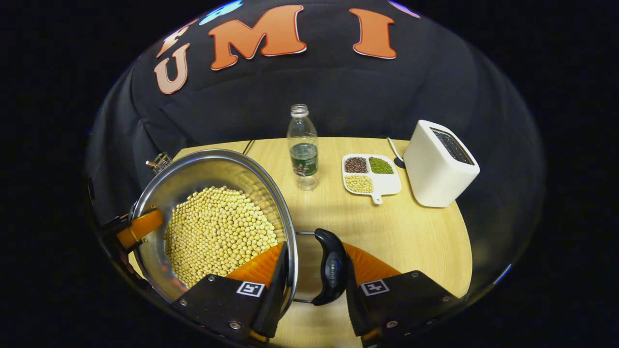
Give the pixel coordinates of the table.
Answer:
(387, 226)

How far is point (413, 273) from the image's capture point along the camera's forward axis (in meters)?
0.063

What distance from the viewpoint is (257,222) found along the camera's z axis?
17.9 cm

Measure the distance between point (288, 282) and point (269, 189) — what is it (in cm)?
9.2

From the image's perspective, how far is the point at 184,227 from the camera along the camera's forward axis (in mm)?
174

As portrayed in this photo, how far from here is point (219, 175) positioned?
0.192 m

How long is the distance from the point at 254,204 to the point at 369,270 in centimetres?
15.7

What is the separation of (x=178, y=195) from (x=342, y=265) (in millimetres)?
246

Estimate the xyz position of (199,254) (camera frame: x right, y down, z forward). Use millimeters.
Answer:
(-137, 95, 153)

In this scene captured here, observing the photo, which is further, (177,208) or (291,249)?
(177,208)

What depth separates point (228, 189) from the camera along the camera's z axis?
20.7 centimetres

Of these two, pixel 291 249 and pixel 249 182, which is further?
pixel 249 182

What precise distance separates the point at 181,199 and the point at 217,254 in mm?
121

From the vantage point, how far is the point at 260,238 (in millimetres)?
167

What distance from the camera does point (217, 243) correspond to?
0.533 feet

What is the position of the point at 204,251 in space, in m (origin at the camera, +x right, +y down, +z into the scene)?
(-0.129, 0.089, 0.157)

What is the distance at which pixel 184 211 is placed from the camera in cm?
18.7
